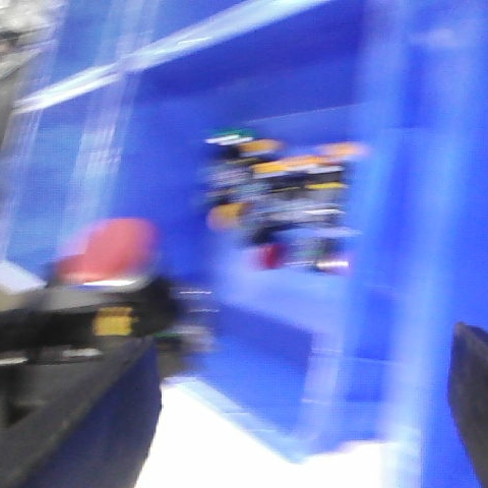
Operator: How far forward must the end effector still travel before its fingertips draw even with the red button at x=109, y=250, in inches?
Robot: 4.3 inches
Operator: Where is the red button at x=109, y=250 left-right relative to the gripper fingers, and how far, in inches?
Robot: Left: 3.4 inches
